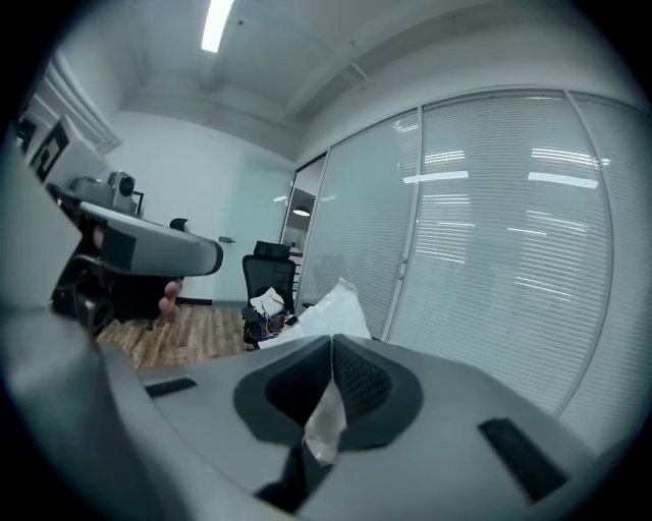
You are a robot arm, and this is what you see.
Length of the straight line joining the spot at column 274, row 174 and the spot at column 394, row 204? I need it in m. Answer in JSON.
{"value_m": 2.02}
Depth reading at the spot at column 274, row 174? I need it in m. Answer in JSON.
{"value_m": 2.15}
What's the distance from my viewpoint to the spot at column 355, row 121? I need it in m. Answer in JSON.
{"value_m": 1.30}
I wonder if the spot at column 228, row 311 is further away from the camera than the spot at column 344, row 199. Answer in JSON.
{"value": true}
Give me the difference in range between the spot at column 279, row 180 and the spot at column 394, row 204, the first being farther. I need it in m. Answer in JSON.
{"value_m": 1.29}
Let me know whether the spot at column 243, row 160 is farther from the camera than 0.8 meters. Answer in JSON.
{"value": true}
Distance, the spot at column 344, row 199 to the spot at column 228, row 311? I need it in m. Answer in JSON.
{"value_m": 2.16}
